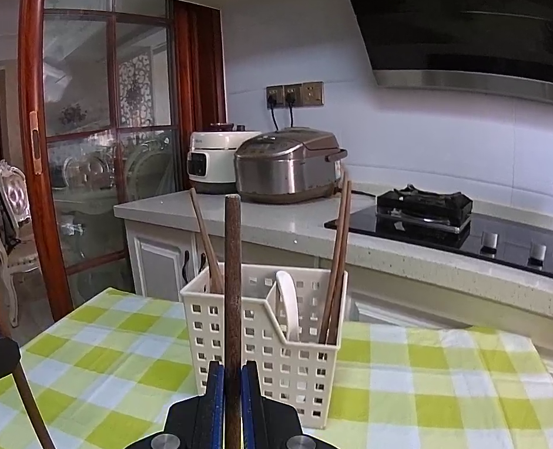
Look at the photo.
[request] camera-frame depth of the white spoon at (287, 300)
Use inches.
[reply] 14.1 in
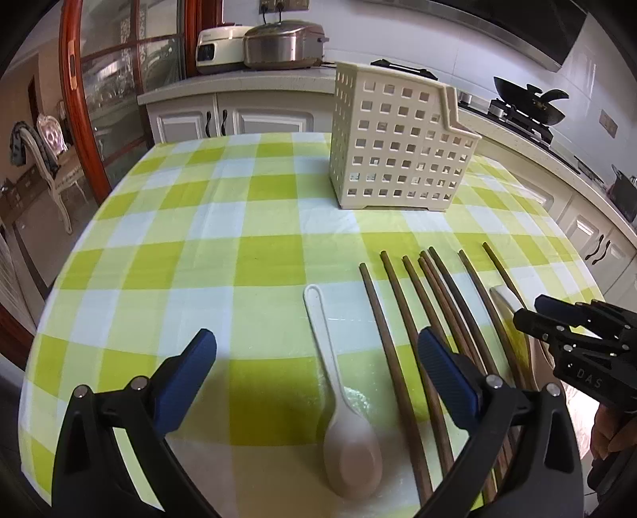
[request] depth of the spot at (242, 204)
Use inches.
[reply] 9.9 in
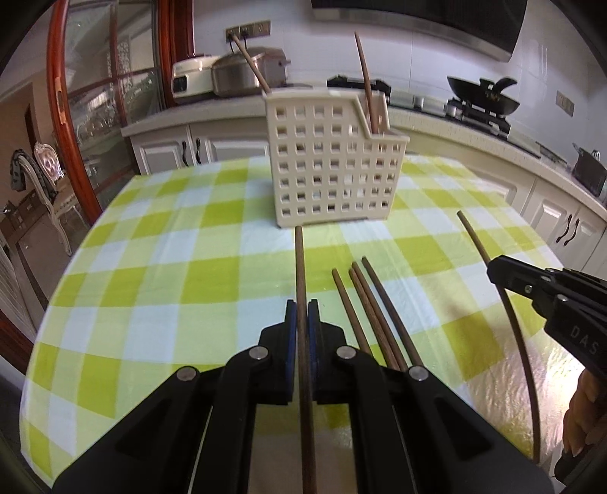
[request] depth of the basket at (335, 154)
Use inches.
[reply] 8.3 in
